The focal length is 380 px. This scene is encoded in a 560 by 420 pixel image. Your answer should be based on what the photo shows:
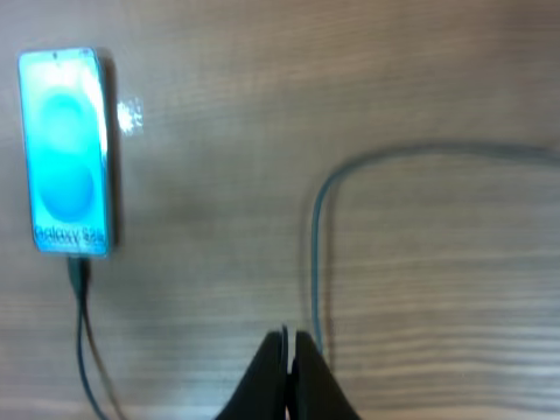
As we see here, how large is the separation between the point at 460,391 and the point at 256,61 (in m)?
0.247

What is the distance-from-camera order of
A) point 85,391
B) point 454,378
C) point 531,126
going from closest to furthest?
point 531,126, point 454,378, point 85,391

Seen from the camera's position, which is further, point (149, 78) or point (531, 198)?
point (149, 78)

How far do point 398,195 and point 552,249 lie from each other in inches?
3.60

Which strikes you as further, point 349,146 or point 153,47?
point 153,47

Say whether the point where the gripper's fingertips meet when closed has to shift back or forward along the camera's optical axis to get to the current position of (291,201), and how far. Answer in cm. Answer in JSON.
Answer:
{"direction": "forward", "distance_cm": 15.3}

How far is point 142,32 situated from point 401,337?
0.268 meters

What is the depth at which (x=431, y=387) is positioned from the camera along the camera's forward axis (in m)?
0.238

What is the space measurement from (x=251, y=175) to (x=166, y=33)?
0.113 m

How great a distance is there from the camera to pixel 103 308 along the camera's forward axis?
29.4cm

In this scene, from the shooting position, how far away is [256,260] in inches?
10.17

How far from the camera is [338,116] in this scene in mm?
234

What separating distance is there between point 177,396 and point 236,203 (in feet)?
0.509

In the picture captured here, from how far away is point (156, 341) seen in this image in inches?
11.24

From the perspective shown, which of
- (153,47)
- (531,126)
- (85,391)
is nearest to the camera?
(531,126)

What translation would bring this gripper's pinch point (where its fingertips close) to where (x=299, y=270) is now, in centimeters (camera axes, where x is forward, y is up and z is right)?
(15.6, -0.5, 1.1)

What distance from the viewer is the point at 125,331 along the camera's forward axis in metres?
0.292

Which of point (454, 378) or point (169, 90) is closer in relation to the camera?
point (454, 378)

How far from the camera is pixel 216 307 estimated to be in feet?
0.885

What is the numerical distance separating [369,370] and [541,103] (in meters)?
0.191

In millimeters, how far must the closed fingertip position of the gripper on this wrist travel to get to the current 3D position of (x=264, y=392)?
33

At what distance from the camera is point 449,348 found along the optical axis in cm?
23.3

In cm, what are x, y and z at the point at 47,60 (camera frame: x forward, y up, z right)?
(27.5, 10.9, -16.8)

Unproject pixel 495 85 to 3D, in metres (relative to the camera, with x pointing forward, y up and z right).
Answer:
(0.210, 0.071, 0.122)

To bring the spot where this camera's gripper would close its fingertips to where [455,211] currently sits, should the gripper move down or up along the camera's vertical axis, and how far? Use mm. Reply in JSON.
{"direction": "up", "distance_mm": 34}

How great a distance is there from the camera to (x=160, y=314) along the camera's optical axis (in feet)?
0.925

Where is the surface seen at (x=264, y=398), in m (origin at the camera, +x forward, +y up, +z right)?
(0.061, -0.030, -0.003)
